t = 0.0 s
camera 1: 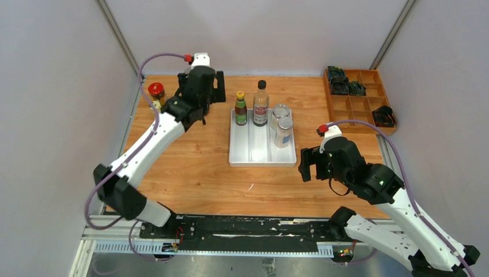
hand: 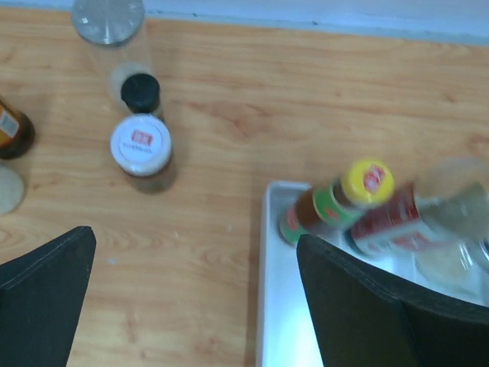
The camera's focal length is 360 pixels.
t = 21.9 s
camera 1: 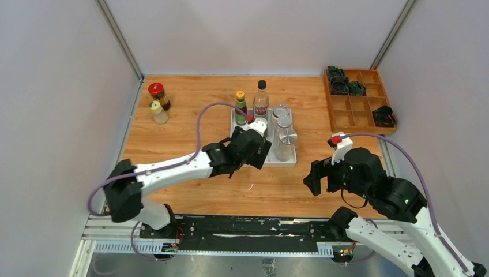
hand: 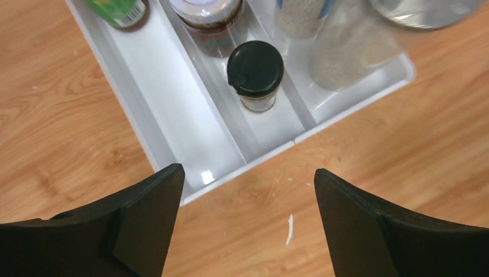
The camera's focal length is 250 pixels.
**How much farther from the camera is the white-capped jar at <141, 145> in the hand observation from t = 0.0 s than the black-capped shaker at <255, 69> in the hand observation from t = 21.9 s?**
7.3 inches.

